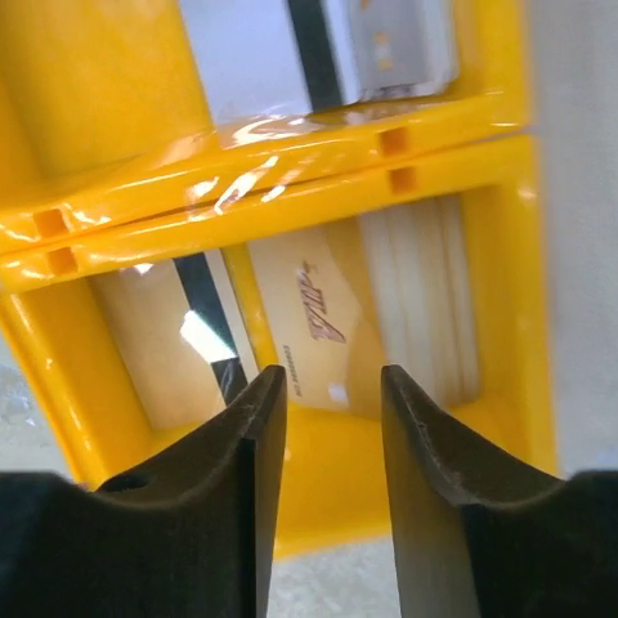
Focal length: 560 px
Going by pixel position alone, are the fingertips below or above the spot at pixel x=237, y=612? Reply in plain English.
The fingertips appear above the spot at pixel x=237, y=612 in the picture.
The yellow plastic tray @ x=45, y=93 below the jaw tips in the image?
No.
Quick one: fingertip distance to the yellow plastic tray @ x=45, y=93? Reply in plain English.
The Euclidean distance from the gripper fingertips to the yellow plastic tray @ x=45, y=93 is 14.5 cm.
